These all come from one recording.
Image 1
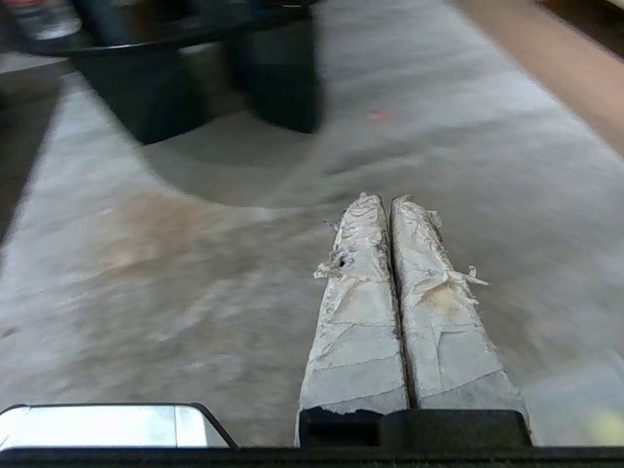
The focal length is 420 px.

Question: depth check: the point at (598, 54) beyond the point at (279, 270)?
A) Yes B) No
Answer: A

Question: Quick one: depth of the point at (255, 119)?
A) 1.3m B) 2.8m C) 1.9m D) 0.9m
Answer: A

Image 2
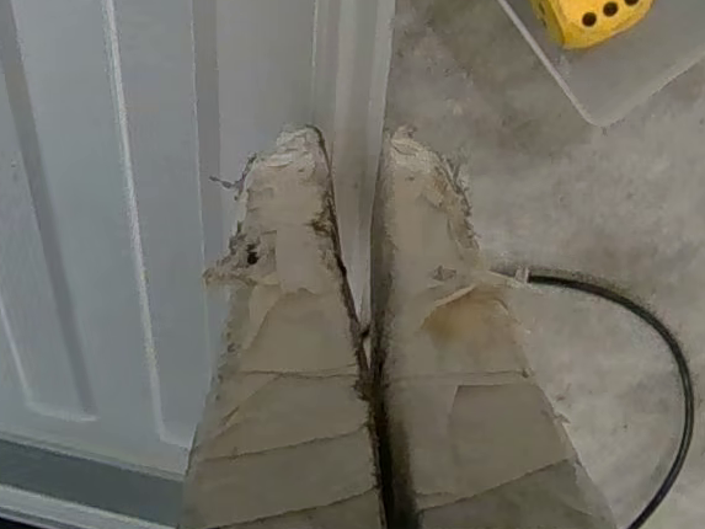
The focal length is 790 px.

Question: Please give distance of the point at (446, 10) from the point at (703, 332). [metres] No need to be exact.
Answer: 0.3m

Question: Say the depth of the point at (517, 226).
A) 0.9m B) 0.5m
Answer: B

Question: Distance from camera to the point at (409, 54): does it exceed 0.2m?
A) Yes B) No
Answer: A

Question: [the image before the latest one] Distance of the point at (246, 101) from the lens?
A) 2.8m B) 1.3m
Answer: B

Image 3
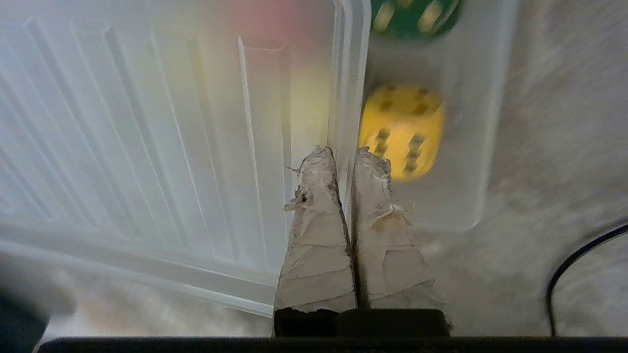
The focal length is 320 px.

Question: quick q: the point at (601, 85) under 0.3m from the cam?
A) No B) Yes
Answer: B

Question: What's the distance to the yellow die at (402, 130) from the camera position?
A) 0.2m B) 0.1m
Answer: A

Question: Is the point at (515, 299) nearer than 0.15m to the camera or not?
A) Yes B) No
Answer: B

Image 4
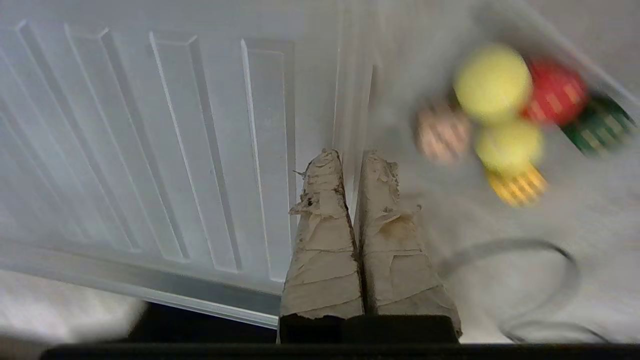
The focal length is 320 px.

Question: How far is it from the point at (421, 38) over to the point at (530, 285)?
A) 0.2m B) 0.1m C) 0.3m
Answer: C

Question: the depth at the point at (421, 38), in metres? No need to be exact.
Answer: 0.2m

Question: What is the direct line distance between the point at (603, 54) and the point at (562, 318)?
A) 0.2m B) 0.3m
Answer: B

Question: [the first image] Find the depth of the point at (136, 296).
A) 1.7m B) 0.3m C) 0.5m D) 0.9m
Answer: D

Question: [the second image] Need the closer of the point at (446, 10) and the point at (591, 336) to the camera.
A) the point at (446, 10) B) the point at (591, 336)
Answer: A

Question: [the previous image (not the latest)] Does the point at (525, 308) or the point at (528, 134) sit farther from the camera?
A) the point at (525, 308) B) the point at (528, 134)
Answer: A

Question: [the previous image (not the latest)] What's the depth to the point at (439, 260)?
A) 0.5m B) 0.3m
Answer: B

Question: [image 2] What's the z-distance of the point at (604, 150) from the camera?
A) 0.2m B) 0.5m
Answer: B

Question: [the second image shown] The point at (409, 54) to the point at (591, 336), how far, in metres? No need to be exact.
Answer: 0.2m

